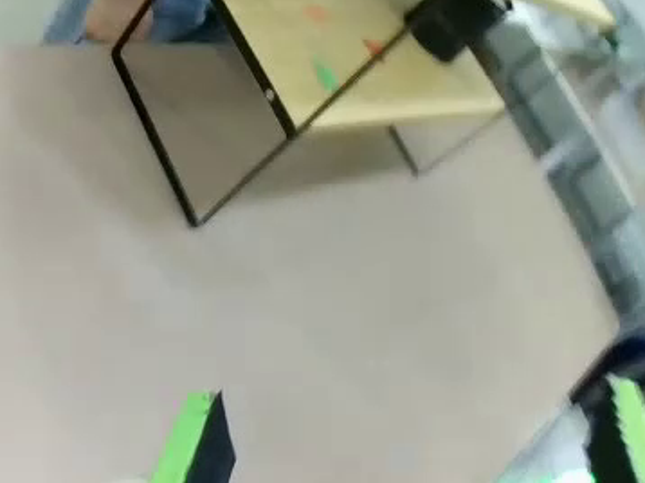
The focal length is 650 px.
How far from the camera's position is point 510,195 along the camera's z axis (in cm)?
114.0

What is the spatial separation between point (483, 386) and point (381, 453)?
226 mm

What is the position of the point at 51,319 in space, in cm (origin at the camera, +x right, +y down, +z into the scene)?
(-20.7, 6.2, 46.8)

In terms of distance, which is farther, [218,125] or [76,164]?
[218,125]

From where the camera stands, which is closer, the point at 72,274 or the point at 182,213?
the point at 72,274

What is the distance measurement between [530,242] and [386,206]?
38.2cm

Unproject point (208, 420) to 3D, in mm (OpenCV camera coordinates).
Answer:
(-22, 36, 126)

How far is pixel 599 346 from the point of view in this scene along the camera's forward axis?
112.2 cm

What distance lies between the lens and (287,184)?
2.410ft

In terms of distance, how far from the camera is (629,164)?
211.8cm

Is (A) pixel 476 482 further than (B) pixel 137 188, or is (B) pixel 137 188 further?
(A) pixel 476 482

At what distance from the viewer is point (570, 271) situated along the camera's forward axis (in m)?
1.18

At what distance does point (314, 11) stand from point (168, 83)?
18.1cm

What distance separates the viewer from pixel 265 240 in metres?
0.67

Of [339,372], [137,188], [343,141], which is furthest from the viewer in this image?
[343,141]

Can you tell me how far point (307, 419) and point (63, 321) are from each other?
249mm

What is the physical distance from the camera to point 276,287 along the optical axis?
2.134ft

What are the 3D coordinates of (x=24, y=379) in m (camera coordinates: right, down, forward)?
(-0.214, 0.102, 0.432)

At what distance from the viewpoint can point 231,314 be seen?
596mm

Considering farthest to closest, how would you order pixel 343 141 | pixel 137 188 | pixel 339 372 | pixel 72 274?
pixel 343 141
pixel 339 372
pixel 137 188
pixel 72 274

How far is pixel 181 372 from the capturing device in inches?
20.86

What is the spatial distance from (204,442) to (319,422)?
0.51 metres

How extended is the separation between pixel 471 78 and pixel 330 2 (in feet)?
0.79
